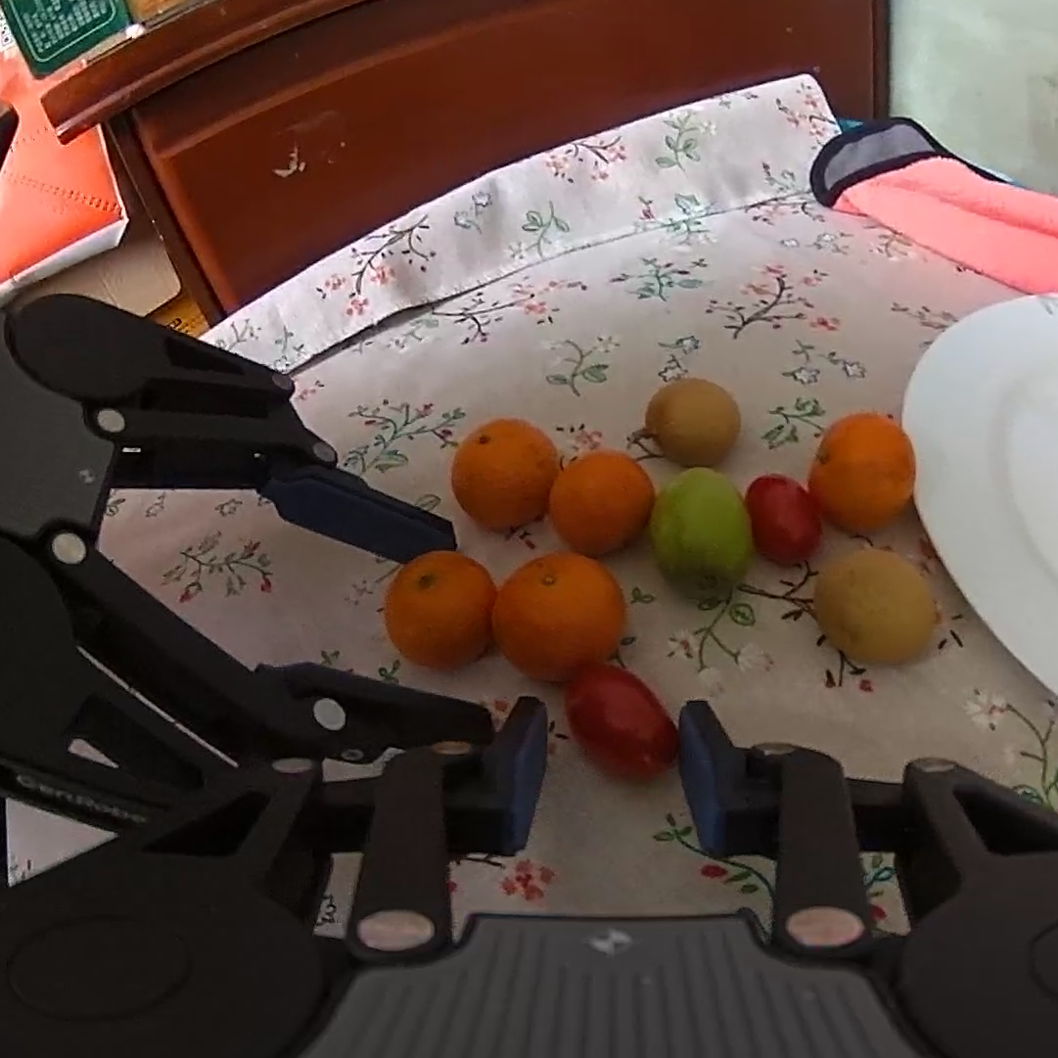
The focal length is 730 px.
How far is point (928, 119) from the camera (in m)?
0.396
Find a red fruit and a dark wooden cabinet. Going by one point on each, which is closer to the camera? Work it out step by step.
Red fruit: pixel (623, 719), depth ~ 15.8 cm
Dark wooden cabinet: pixel (473, 83), depth ~ 30.3 cm
Comparison: 15.8 < 30.3
Closer to the camera: red fruit
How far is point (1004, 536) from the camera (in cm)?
17.9
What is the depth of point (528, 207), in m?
0.332
